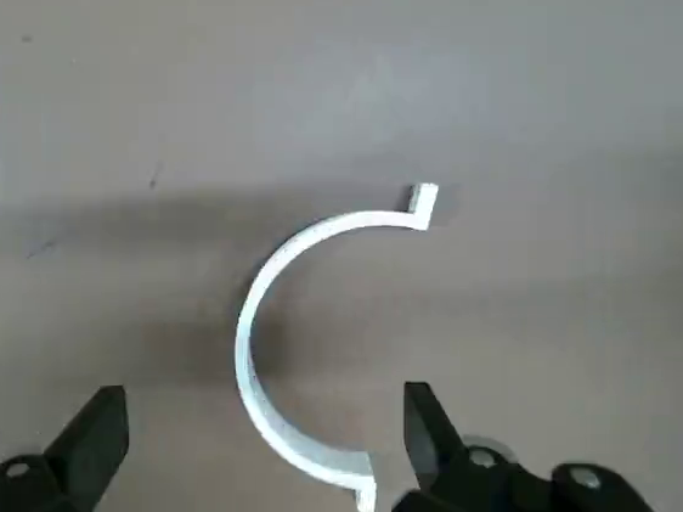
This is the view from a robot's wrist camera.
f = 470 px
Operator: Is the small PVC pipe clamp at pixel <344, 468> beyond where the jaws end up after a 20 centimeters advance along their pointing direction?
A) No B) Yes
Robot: A) No
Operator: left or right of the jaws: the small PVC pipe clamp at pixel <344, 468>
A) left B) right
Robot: B) right
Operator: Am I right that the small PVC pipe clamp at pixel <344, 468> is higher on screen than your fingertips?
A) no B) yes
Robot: A) no
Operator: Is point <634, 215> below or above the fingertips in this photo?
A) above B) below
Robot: A) above
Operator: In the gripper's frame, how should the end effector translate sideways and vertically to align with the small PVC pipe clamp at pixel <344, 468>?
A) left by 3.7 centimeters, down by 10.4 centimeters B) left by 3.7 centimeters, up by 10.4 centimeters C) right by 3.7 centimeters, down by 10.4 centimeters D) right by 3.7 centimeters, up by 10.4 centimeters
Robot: C) right by 3.7 centimeters, down by 10.4 centimeters
